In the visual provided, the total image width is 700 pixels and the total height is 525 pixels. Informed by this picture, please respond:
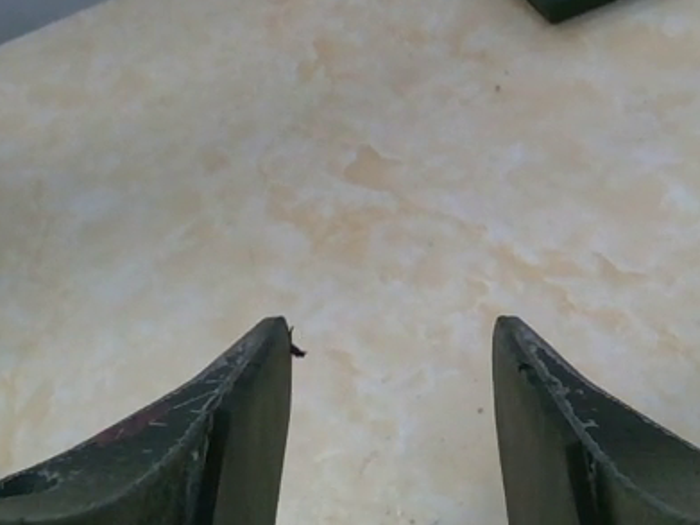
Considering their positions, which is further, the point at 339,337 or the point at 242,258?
the point at 242,258

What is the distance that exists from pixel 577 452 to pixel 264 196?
1.184ft

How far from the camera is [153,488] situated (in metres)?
0.075

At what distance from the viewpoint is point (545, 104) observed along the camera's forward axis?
1.398ft

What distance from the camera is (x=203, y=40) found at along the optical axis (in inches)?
21.98

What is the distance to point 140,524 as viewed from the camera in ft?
0.219

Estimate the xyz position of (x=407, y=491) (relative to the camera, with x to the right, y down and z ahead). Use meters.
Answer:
(0.023, 0.088, 0.302)

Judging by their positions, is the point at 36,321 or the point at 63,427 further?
the point at 36,321

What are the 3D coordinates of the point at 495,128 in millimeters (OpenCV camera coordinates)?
(81, -75, 423)

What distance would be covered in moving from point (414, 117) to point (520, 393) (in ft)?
1.128

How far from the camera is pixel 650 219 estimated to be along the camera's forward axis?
35.5cm

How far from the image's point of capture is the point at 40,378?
0.388 m

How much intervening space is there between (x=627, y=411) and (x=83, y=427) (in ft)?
1.019

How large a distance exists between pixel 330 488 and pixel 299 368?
6.1 cm

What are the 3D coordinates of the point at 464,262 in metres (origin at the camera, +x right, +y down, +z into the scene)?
(0.055, 0.000, 0.367)

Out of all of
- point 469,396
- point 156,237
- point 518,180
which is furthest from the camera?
point 156,237

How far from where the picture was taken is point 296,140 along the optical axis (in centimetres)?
45.9

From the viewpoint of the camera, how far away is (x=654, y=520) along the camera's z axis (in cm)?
6.0

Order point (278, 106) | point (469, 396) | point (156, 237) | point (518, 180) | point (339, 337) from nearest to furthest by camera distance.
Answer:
1. point (469, 396)
2. point (339, 337)
3. point (518, 180)
4. point (156, 237)
5. point (278, 106)

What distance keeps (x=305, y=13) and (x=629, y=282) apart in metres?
0.324

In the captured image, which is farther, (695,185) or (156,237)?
(156,237)

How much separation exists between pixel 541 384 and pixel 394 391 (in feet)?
0.749

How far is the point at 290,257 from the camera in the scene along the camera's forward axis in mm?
398
